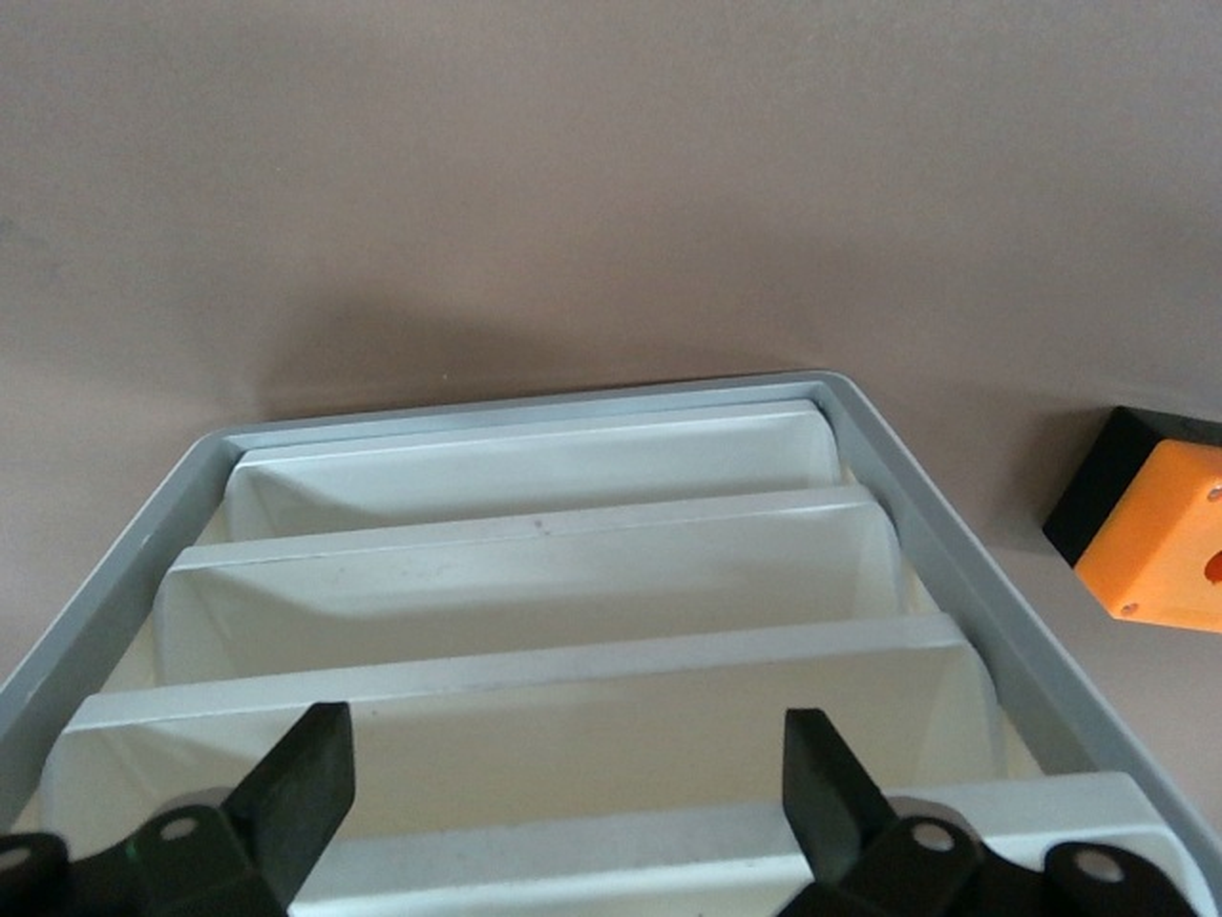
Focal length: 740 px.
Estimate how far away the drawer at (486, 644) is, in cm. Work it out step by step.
Physical size ~ 28.5 cm
Opposite edges: (41, 644), (1056, 644)
Size in the image = 1056 - 41 = 1015 px
Depth = focal length * physical size / size in the image = 740 * 28.5 / 1015 = 20.8 cm
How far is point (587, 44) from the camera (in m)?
0.261
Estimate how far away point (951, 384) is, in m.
0.339
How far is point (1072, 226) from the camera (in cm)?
30.1
